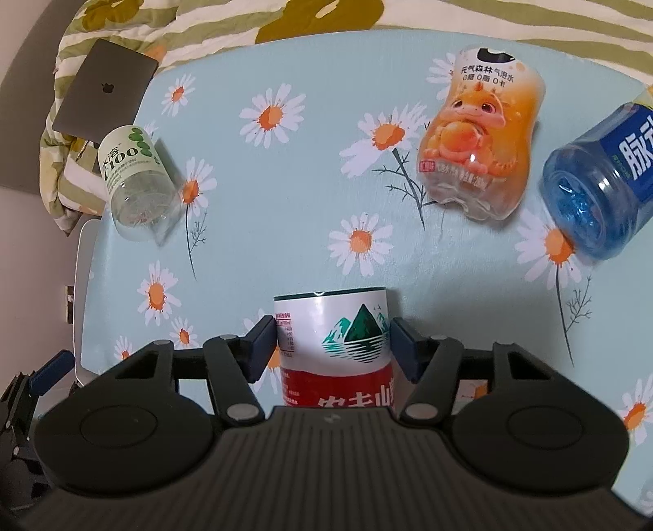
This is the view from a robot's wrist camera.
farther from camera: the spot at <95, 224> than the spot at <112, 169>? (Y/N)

Y.

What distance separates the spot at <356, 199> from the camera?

19.2 centimeters.

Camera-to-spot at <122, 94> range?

53.6 centimeters.

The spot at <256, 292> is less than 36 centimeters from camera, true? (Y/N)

Y.

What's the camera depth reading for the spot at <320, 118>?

20.6 centimeters.

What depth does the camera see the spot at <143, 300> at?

25.6 centimeters.

